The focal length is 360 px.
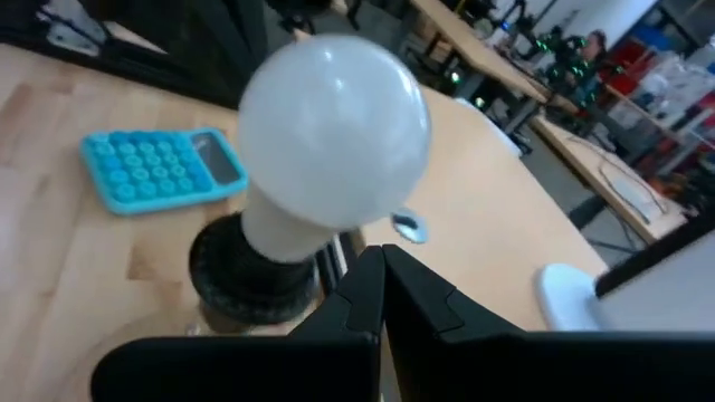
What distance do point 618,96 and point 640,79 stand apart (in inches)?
12.42

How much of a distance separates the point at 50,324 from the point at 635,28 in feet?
19.88

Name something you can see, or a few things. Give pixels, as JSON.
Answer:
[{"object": "black socket", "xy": [247, 271]}]

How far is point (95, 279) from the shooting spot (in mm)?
309

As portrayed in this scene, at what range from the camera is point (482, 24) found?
3.16 metres

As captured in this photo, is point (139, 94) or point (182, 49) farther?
point (139, 94)

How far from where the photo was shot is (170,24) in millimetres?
136

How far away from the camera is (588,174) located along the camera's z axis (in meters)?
1.41

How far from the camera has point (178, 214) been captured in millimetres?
397

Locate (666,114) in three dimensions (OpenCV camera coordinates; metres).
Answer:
(3.792, -1.050, 4.383)

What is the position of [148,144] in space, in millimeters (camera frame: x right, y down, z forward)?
(-230, -63, 407)

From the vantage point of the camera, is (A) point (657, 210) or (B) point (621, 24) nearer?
(A) point (657, 210)

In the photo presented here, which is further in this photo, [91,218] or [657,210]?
[657,210]

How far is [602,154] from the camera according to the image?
1.79m

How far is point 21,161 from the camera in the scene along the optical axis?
1.138 feet

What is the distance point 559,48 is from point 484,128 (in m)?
2.96

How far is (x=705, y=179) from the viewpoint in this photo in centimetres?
416.1

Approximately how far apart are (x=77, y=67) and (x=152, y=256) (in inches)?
12.06
